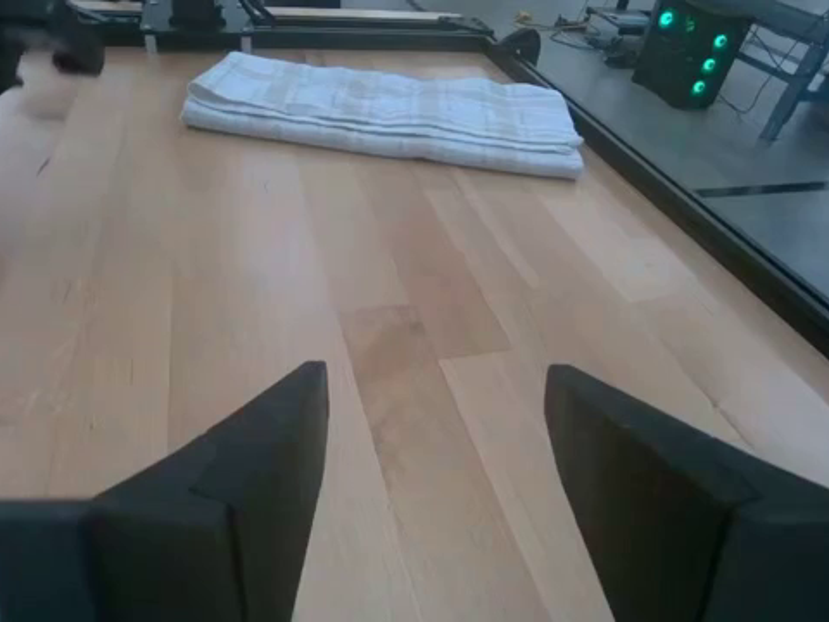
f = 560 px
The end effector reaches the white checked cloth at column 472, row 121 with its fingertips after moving 7cm to the right, 4cm up and 44cm forward.
